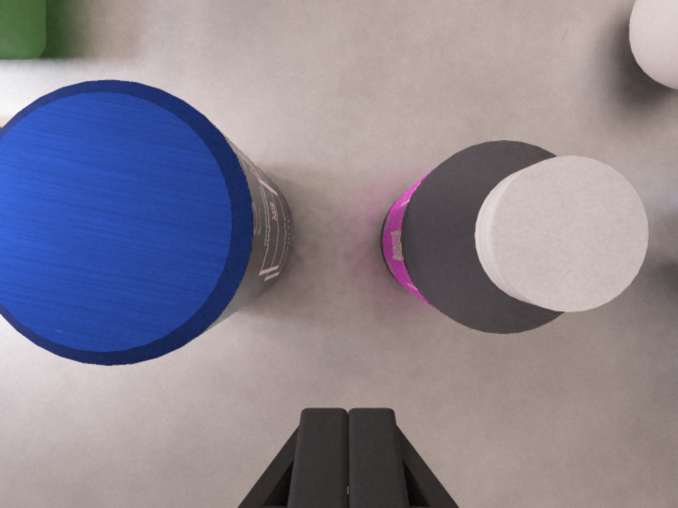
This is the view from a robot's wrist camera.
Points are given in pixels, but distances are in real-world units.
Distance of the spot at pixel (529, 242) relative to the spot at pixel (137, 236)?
8.3 centimetres
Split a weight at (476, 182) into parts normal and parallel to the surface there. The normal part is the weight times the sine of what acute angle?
26 degrees
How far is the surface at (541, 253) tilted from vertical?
90 degrees
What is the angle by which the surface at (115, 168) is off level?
0 degrees
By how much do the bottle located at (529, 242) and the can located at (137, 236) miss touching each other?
3.8 centimetres
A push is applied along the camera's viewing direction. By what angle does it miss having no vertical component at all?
89 degrees
